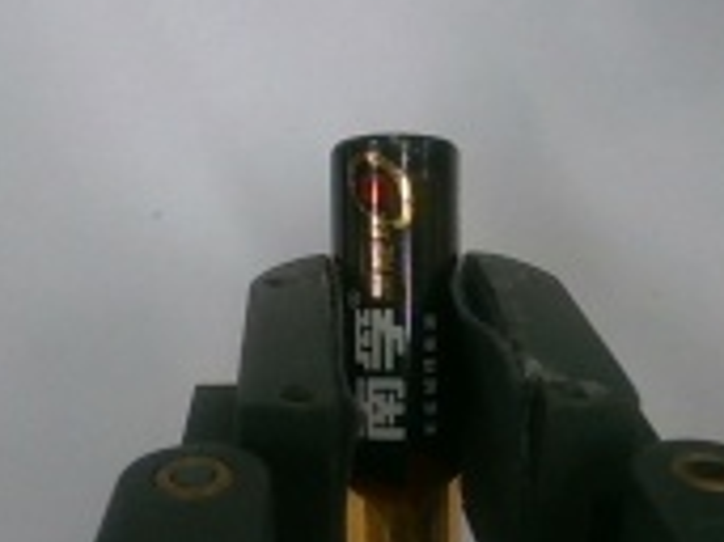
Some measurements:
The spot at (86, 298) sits 13.6cm from the camera.
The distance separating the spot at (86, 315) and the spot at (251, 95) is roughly 4.1cm.
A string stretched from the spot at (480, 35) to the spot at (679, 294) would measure 4.7cm.
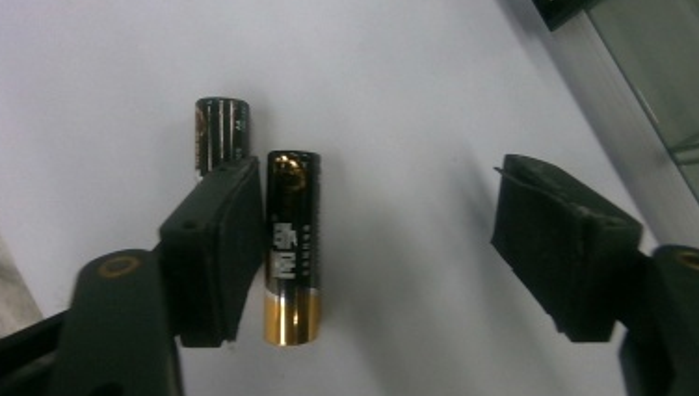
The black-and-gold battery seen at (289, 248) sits 10.2cm from the camera.
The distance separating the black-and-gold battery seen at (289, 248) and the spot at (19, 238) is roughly 8.3cm.
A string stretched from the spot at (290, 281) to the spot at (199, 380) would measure 4.4cm.
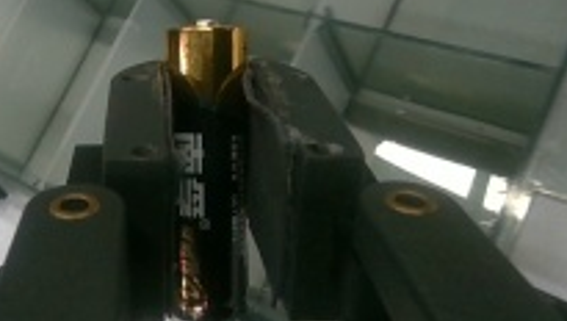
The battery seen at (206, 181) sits 9.2cm from the camera.
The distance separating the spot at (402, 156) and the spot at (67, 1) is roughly 11.6cm.
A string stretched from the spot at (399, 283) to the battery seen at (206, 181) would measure 3.7cm.
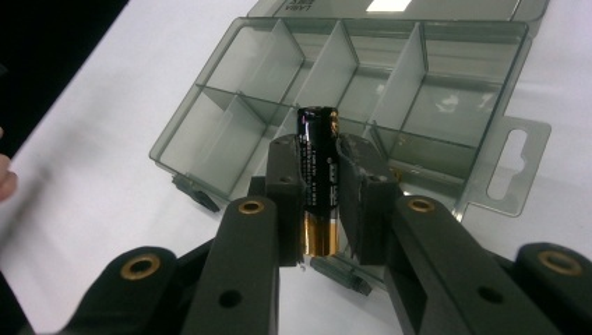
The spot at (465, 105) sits 17.2cm from the camera.
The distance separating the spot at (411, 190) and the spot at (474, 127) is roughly 4.8cm.
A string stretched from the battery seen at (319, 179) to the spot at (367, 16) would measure 19.6cm.
